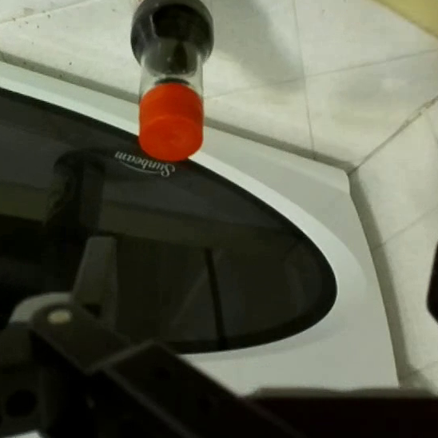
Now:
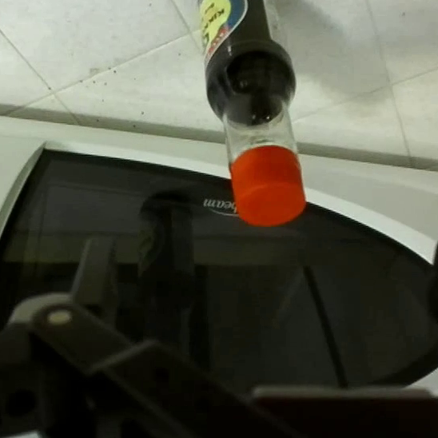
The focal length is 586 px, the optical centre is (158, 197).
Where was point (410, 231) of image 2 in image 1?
[301, 213]
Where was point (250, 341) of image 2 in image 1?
[138, 287]
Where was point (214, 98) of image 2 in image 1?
[136, 43]
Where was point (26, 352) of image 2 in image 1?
on the gripper
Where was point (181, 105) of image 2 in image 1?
[109, 62]
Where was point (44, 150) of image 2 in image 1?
out of view
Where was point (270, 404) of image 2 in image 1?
on the gripper
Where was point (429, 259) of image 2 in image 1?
[314, 241]
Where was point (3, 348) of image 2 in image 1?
on the gripper
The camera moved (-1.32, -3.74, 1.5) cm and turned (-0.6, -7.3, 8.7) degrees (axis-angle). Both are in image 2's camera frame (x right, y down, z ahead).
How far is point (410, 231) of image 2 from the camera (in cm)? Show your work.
Match in image 1: (301, 213)
Lens distortion: small
With the camera's turn undone = (301, 213) rotated by (0.6, 7.3, -8.7) degrees = (383, 179)
Parallax in y = 179 − 231 = -52 px
Pixels from centre = 179 − 197 = -18 px
Depth = (focal length × move down − pixels from centre × move ahead) / parallax = (586 × (-3.74) − (-18) × 1.5) / (-52) = (-2191.64 − (-27)) / (-52) = -2164.64 / (-52) = 41.6 cm
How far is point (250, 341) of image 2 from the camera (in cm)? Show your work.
Match in image 1: (138, 287)
Lens distortion: small
With the camera's turn undone = (138, 287) rotated by (0.6, 7.3, -8.7) degrees = (226, 278)
Parallax in y = 278 − 341 = -63 px
Pixels from centre = 278 − 197 = 81 px
Depth = (focal length × move down − pixels from centre × move ahead) / parallax = (586 × (-3.74) − 81 × 1.5) / (-63) = (-2191.64 − 121.5) / (-63) = -2313.14 / (-63) = 36.7 cm
